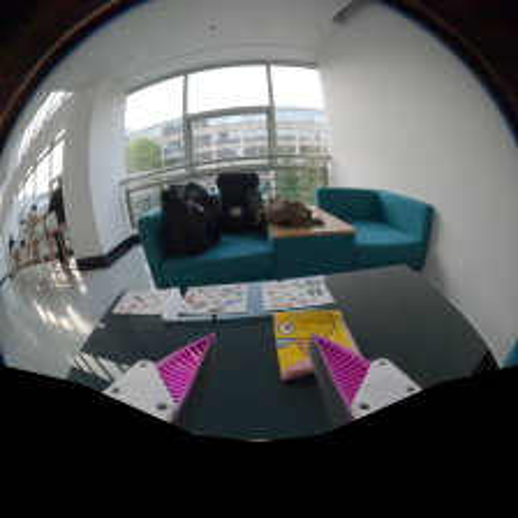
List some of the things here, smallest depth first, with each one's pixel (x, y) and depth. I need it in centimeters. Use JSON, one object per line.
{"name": "yellow cartoon notebook", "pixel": [292, 329], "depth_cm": 44.6}
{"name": "white sticker sheet", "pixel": [151, 301], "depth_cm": 61.4}
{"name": "white sticker sheet", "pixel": [287, 294], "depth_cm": 62.1}
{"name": "white sticker sheet", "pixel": [223, 297], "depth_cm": 63.2}
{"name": "black backpack", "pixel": [190, 211], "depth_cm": 96.9}
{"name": "teal sofa", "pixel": [237, 257], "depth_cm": 100.5}
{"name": "wooden side table", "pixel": [324, 248], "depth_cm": 101.1}
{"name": "teal sofa", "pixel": [391, 227], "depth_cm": 131.4}
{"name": "black backpack", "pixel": [239, 197], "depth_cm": 133.4}

